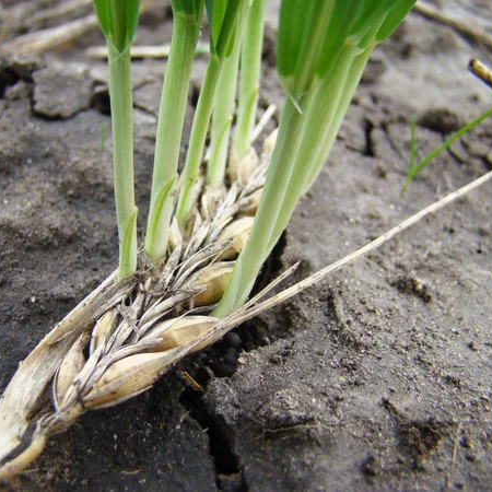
- the pale green stem @ (293, 170) width, estimated: 0.4cm
- depth to the seed @ (129, 377): 6.6cm
- direct distance the pale green stem @ (293, 170)–the green shoot @ (224, 112): 1.9cm
